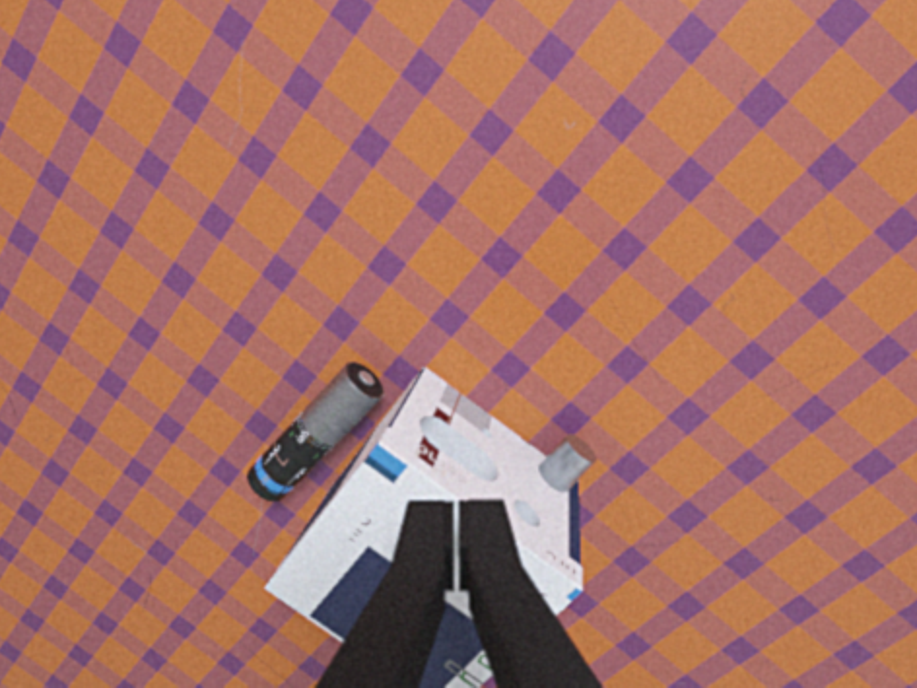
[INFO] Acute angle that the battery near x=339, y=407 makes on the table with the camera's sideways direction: 48 deg
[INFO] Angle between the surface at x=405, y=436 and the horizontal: 90 deg
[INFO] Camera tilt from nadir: 21 deg
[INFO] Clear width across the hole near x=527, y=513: 1cm
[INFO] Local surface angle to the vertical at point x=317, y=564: 90 deg
